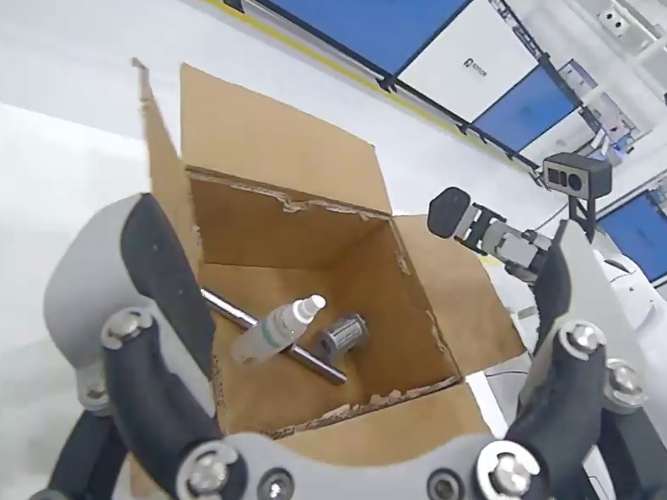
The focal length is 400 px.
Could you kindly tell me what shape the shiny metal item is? A long, straight rod
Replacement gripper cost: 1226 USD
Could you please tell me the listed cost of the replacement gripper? 1226 USD
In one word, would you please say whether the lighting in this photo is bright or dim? Bright
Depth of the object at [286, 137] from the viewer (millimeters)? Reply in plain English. Maybe 477 mm.
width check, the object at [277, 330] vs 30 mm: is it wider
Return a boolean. true
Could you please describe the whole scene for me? An open cardboard box sits on a pale surface, holding a translucent bottle with a white top, a shiny metal rod and a small grey cylindrical item. Gripper fingers frame the view from both sides, and another robotic arm is visible on the right. Blue and white panels line the background of a bright room.
